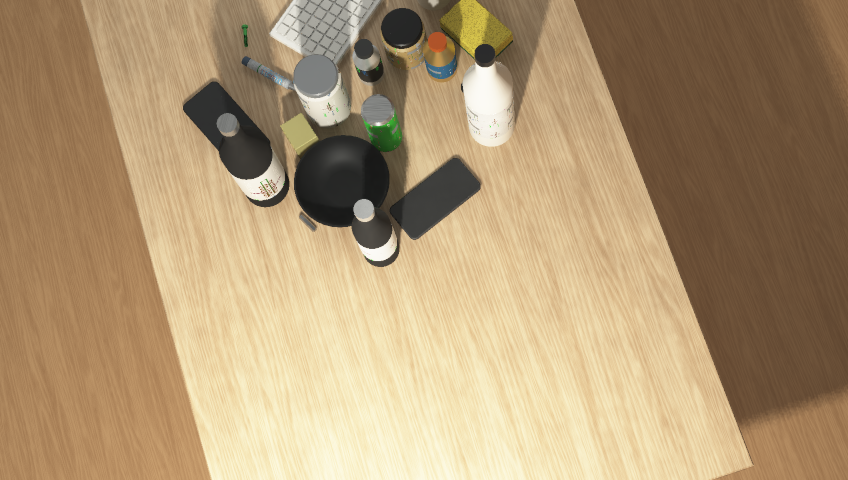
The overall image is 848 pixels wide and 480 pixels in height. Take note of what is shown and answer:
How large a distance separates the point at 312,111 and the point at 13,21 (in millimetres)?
1150

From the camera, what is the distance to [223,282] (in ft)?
7.346

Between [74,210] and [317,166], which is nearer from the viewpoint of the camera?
[317,166]

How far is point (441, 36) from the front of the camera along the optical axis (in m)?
2.196

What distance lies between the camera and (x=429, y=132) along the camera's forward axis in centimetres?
227.7

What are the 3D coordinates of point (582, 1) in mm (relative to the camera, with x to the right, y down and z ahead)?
(340, -512, 2964)

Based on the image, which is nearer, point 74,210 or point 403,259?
point 403,259

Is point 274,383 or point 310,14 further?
point 310,14

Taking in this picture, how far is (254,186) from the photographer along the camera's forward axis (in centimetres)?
215.6

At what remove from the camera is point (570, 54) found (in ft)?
7.523

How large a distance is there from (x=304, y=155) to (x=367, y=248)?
222 millimetres

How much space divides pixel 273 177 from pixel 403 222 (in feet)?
0.736

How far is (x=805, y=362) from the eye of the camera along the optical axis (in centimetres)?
272.7

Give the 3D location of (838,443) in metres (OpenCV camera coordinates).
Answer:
(0.805, 0.395, 2.681)

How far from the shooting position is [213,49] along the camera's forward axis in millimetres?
2347

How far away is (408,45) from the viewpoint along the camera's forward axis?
2216 millimetres

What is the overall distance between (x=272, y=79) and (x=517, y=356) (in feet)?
2.035
